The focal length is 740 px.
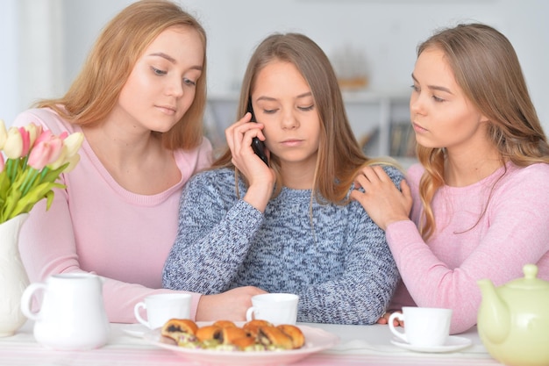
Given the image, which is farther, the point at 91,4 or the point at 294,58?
the point at 91,4

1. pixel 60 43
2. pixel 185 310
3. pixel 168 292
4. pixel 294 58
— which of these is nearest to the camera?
pixel 185 310

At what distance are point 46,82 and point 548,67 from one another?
3.17 metres

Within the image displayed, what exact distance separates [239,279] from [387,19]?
3.30 meters

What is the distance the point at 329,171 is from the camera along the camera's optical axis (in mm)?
1923

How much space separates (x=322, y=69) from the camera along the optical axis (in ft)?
6.18

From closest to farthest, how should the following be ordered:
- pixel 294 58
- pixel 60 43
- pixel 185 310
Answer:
pixel 185 310 < pixel 294 58 < pixel 60 43

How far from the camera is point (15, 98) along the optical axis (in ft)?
13.1

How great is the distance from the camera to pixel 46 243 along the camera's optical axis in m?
1.65

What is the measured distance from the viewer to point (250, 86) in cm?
196

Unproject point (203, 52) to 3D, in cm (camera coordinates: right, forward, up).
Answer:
(-18, 194, 34)

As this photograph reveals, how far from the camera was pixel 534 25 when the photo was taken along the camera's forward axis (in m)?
4.81

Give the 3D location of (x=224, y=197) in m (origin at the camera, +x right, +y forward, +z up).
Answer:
(-0.13, 1.91, -0.04)

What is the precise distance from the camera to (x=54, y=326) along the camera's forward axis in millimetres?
1189

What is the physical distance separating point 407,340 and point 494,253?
0.36 meters

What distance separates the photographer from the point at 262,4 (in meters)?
4.85

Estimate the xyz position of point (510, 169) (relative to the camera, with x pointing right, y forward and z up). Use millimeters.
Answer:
(550, 1725, 31)

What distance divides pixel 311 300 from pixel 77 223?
2.03ft

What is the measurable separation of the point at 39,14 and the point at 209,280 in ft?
9.89

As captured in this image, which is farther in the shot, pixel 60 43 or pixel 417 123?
pixel 60 43

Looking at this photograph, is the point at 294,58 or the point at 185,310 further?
the point at 294,58

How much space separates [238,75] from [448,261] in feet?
10.8

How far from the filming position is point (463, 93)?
168cm
